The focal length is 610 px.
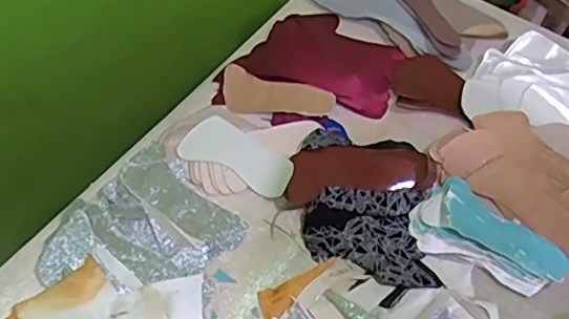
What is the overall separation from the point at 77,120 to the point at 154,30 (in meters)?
0.276

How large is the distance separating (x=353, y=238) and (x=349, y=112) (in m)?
0.220

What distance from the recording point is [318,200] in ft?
2.578

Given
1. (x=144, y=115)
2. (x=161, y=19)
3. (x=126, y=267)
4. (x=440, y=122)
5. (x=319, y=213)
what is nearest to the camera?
(x=126, y=267)

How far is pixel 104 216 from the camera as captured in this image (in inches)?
29.73

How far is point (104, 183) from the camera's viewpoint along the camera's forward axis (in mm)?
797

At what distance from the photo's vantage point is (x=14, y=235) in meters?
1.451

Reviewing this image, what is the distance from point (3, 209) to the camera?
4.551ft

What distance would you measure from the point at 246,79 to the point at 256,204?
0.212 metres

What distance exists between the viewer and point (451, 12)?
3.316ft

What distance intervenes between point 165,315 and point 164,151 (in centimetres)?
24.5

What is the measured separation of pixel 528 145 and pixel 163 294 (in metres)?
0.529

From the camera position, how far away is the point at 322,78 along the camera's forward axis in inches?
36.10

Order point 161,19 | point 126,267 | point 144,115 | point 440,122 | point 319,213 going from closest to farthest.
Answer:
point 126,267 → point 319,213 → point 440,122 → point 161,19 → point 144,115

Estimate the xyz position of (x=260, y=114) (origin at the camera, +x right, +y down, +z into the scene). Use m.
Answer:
(-0.035, -0.065, 0.893)

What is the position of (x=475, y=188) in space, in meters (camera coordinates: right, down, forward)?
(0.262, 0.040, 0.839)

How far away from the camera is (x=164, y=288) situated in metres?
0.696

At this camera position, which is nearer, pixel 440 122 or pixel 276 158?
pixel 276 158

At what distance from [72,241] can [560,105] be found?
2.327 feet

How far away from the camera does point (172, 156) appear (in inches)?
32.58

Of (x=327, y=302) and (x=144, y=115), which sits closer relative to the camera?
(x=327, y=302)

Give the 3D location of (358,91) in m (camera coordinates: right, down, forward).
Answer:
(0.110, -0.101, 0.907)
